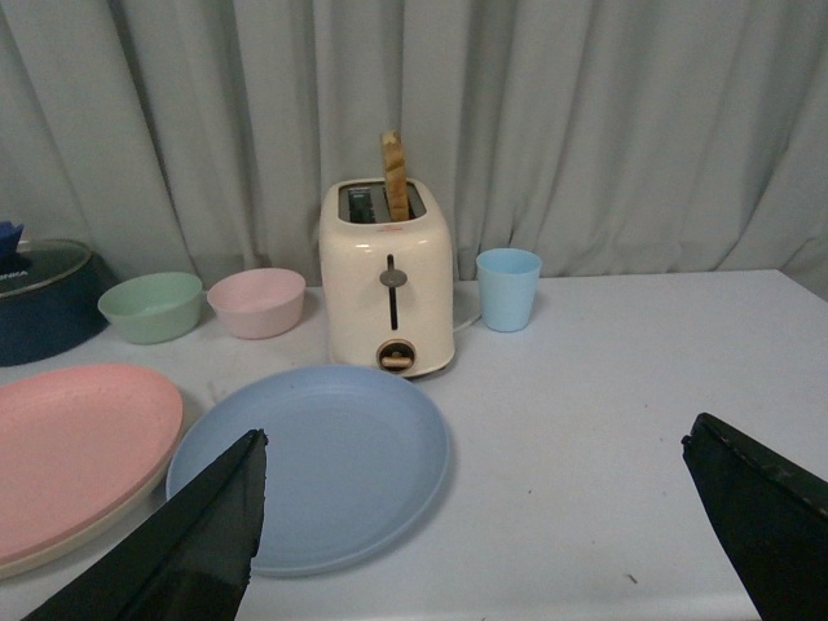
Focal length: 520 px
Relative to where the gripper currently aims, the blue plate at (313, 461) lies 10 centimeters to the left and 26 centimeters down.
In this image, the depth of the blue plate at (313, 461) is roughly 45 centimeters.
